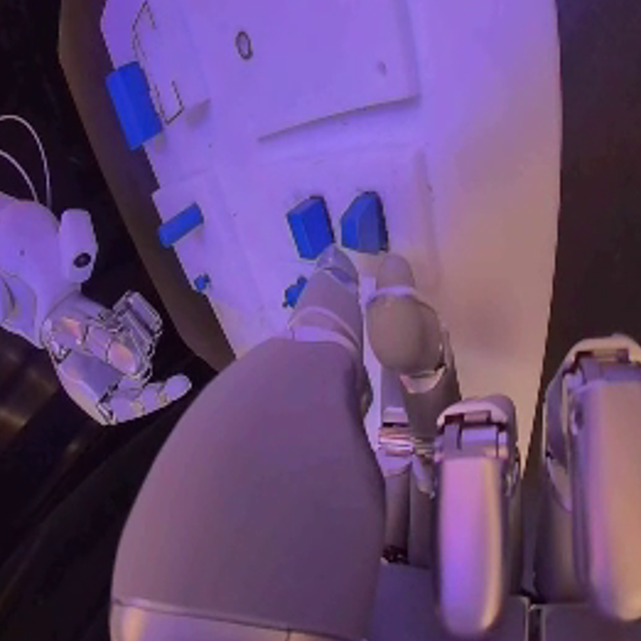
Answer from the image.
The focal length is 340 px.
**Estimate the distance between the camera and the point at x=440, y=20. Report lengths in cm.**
9.2 cm

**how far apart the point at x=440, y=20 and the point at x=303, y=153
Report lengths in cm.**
9.3 cm

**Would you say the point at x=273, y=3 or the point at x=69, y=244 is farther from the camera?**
the point at x=69, y=244

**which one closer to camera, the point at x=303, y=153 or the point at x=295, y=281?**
the point at x=303, y=153

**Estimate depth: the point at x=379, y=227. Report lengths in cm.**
14.4 cm

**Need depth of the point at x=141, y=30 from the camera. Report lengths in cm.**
18.6 cm

